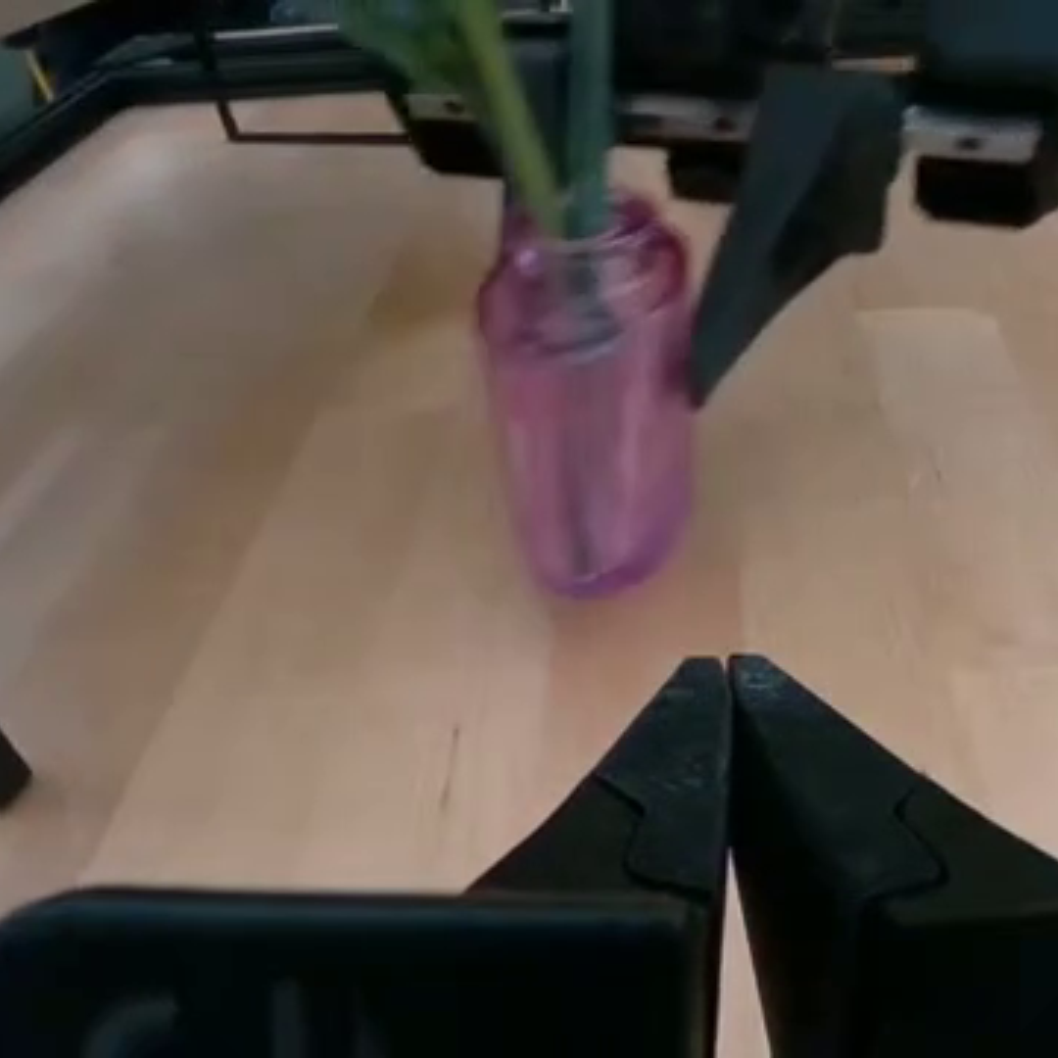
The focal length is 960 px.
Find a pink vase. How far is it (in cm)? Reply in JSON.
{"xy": [586, 310], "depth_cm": 20.1}
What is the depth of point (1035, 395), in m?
0.304
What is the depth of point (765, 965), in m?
0.084
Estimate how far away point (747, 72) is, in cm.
24.0
